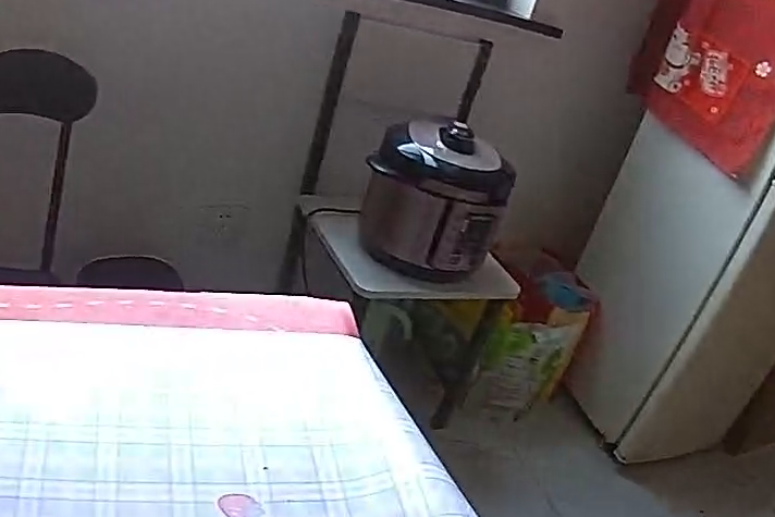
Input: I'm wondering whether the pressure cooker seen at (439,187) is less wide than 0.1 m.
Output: Nope.
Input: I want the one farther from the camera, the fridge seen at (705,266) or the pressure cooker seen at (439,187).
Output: The fridge.
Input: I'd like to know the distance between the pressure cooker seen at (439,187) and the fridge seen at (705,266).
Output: About 0.69 m.
